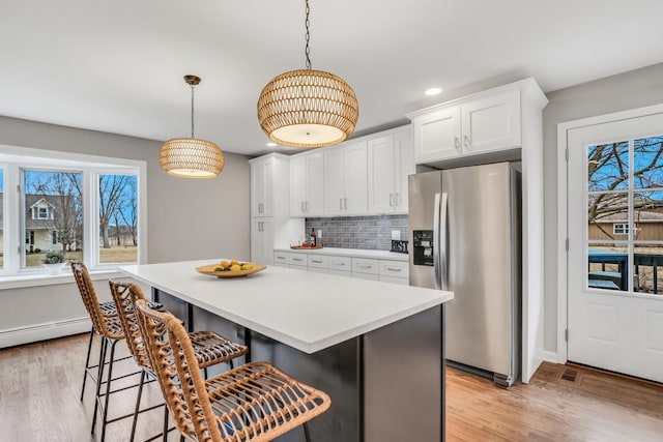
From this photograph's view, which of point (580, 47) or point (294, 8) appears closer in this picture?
point (294, 8)

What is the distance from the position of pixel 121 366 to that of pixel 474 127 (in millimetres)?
3640

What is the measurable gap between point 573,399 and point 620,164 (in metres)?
1.84

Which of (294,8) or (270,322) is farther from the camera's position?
(294,8)

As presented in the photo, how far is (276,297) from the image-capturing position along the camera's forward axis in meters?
1.60

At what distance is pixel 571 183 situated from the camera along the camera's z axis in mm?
2875

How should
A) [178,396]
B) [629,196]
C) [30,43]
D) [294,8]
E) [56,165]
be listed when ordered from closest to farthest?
[178,396] → [294,8] → [30,43] → [629,196] → [56,165]

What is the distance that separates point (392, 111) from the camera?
3.42m

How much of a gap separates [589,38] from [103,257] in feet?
17.3

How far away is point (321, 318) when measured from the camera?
1.24 meters

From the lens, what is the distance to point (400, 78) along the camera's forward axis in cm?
267

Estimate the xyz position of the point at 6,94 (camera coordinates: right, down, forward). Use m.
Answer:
(-2.80, -1.09, 2.92)

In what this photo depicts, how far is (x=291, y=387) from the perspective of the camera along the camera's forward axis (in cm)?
124

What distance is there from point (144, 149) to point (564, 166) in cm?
465

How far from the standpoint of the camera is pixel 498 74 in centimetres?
256

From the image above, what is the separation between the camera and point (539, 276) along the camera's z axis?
289 cm

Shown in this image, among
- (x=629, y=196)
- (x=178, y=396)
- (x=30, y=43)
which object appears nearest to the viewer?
(x=178, y=396)

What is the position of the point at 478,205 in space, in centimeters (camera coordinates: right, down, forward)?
(116, -12, 268)

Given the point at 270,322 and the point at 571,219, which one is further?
the point at 571,219

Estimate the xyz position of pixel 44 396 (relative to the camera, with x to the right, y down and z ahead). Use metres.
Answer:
(-2.09, 1.28, 2.46)

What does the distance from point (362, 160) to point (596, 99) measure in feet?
7.25

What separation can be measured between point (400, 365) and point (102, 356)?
1.89 metres

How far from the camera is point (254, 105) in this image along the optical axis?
324cm
